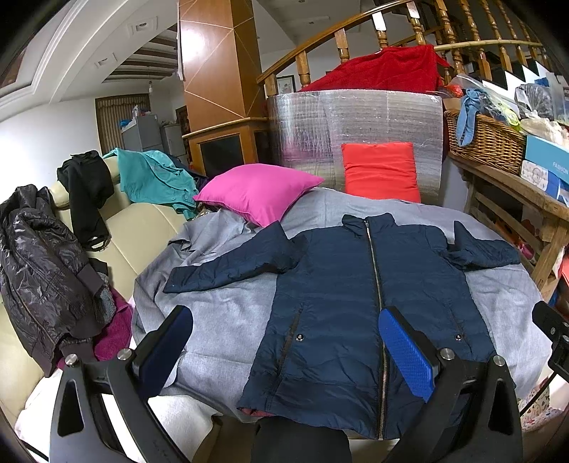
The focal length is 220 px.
For this image, determine the depth of the spot at (372, 331). (Unit: inches) Tell me briefly.
The distance from the camera to the spot at (372, 331) is 14.0 inches.
is the camera less than 30 inches away from the spot at (334, 335)
(Y/N)
Y.
Estimate the camera's range to the spot at (296, 114). (Unit: inches) Tell me briefly.
The z-distance from the camera to the spot at (296, 114) is 43.5 inches.
distance camera the spot at (107, 191)
(Unit: inches) Tell me briefly.
The spot at (107, 191) has a depth from the camera of 22.8 inches.
Guess how far the spot at (344, 99) is from the lens. (Unit: inches) Tell me briefly.
The z-distance from the camera to the spot at (344, 99) is 38.8 inches.
Does the camera see the spot at (262, 217) from a shorter distance than the spot at (379, 80)? (Y/N)
Y.
